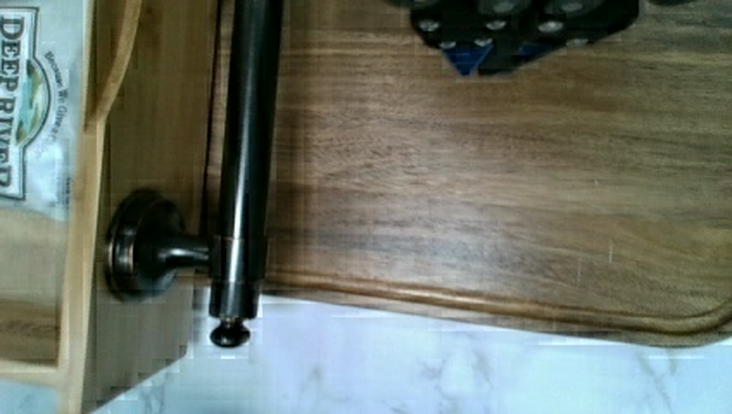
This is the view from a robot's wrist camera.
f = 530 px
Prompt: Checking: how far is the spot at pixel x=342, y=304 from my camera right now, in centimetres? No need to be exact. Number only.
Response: 30

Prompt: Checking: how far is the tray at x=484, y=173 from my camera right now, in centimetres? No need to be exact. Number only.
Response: 29

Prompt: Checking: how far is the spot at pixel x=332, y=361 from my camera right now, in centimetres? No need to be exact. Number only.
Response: 31

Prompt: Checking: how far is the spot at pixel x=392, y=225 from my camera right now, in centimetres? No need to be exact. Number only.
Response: 29

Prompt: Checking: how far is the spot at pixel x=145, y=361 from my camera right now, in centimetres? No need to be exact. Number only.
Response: 27

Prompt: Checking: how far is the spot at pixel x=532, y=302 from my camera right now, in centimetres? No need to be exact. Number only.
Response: 28

